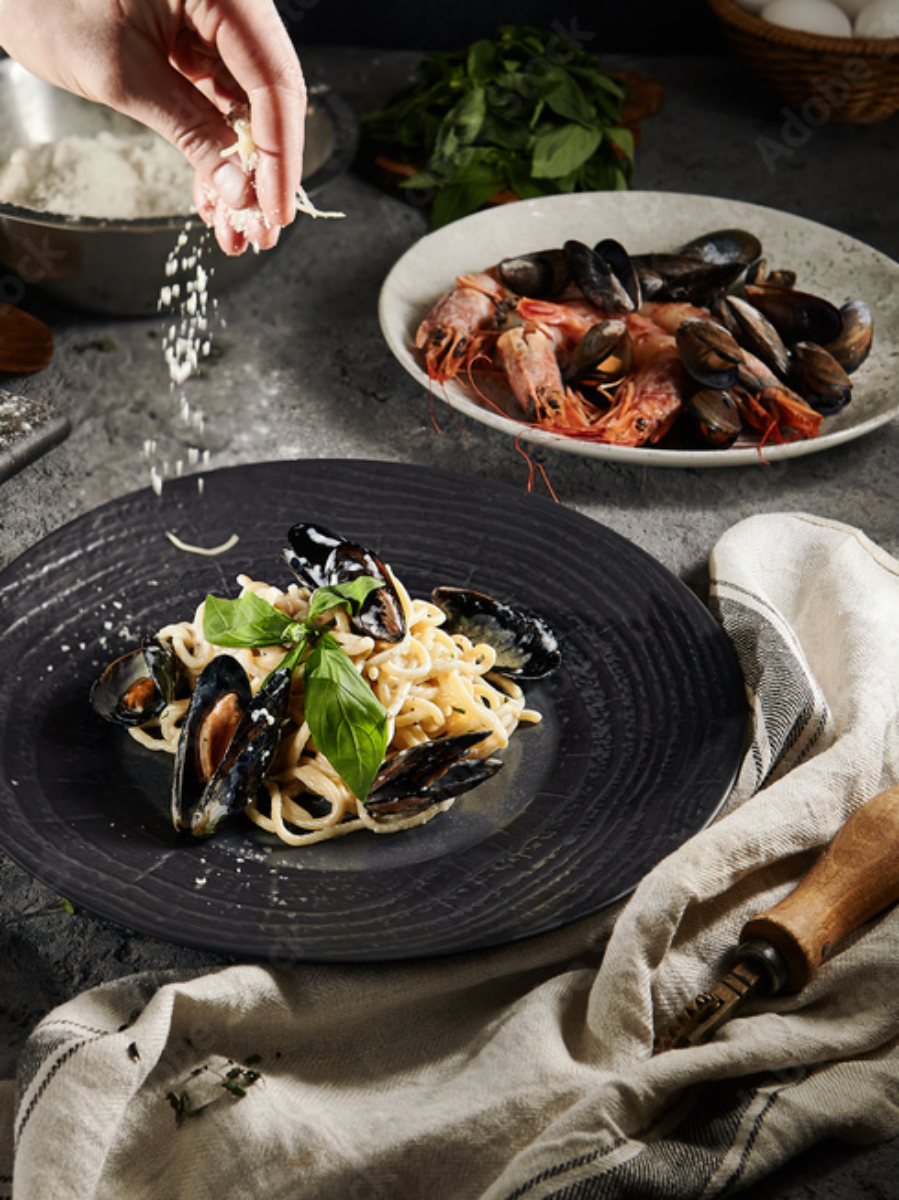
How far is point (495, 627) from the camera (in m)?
1.767
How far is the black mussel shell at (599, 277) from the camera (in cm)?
243.0
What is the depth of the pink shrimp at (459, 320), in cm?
239.6
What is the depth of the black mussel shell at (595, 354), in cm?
232.2
